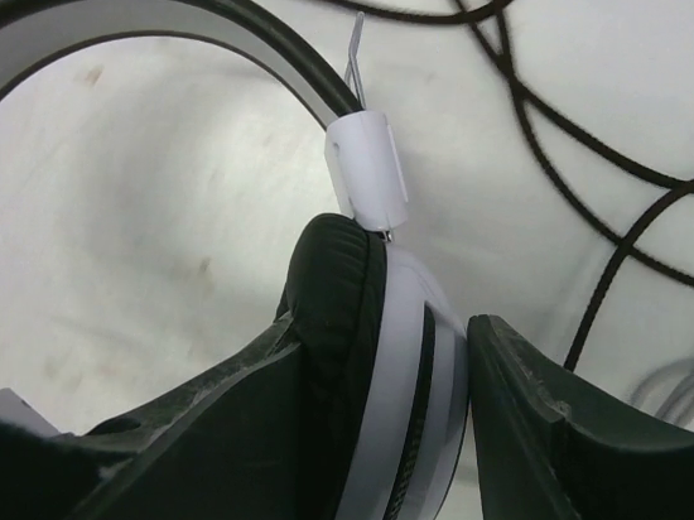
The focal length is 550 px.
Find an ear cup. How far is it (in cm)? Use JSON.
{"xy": [333, 289], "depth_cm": 12.1}
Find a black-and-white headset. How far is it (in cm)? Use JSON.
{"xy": [374, 323], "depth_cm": 11.9}
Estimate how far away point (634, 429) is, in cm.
6.7
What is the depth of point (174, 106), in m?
0.227
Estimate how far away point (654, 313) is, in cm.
22.0
